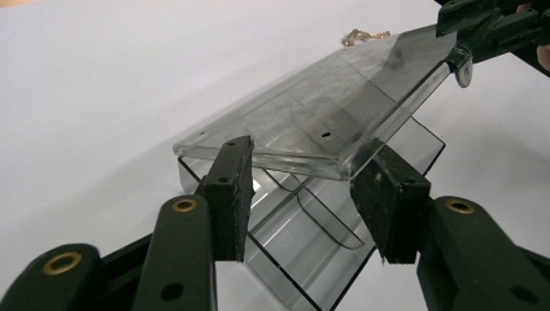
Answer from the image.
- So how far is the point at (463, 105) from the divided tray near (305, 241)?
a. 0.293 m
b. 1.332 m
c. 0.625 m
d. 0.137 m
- a
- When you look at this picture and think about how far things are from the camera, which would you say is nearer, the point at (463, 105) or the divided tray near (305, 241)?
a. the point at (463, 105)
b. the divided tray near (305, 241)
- b
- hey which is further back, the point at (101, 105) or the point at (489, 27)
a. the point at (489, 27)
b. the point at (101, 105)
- b
